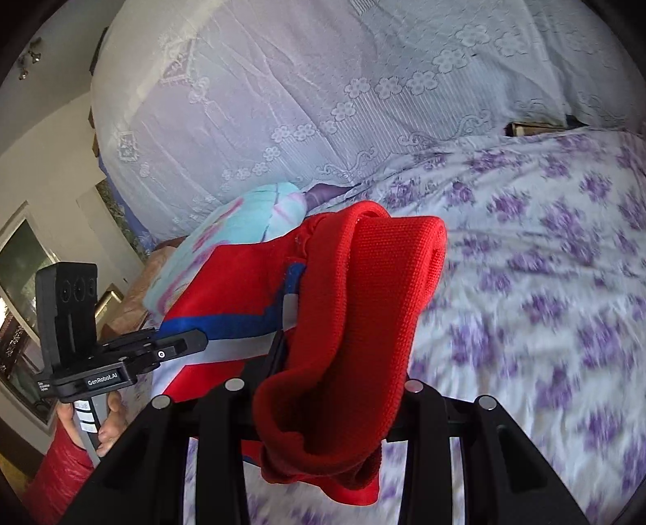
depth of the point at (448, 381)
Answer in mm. Approx. 199 millimeters
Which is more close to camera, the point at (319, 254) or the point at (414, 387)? The point at (414, 387)
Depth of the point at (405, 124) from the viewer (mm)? Approx. 355 millimeters
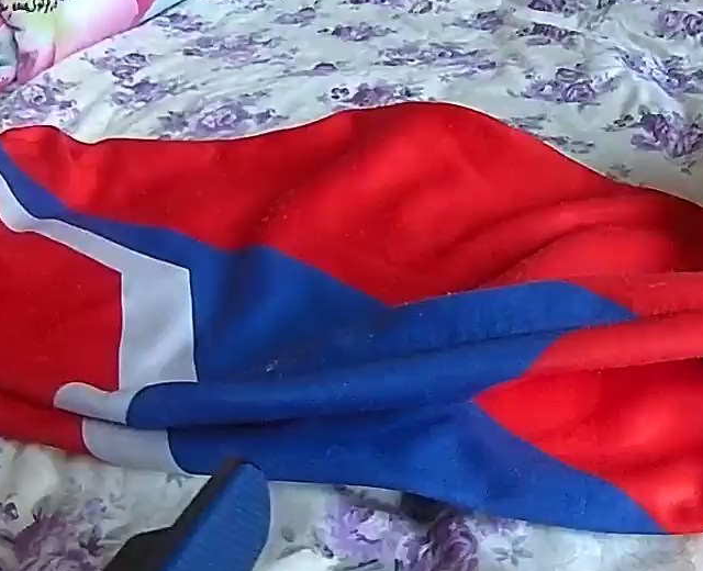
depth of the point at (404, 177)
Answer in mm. Approx. 258 millimeters
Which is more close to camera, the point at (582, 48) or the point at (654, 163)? The point at (654, 163)
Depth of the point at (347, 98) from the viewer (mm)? Approx. 369 millimeters
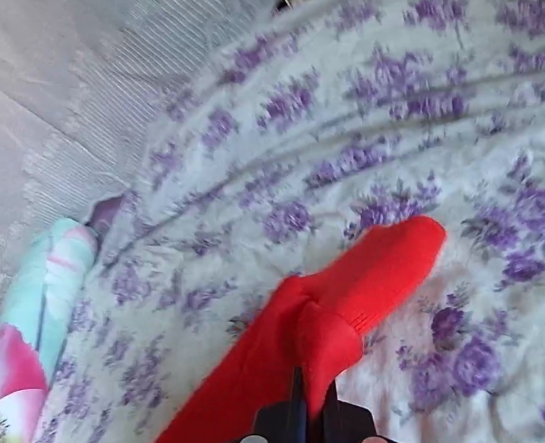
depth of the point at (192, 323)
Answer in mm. Approx. 263 millimeters
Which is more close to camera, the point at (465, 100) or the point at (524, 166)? The point at (524, 166)
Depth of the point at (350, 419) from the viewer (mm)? Approx. 81 millimeters
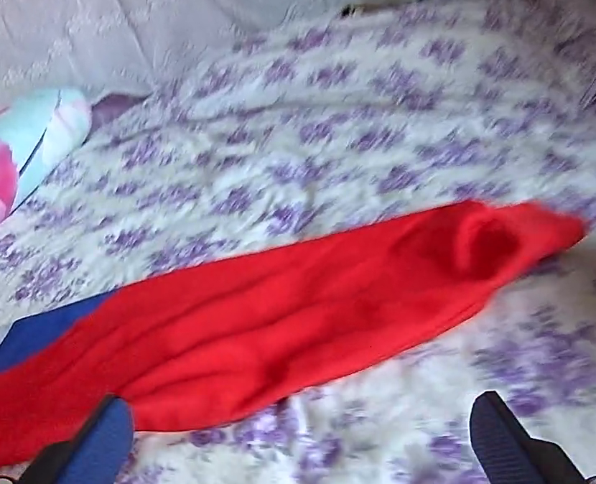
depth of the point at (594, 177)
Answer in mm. Approx. 326 millimeters
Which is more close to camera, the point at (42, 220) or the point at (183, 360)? The point at (183, 360)
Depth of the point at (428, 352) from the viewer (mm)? Approx. 217 millimeters
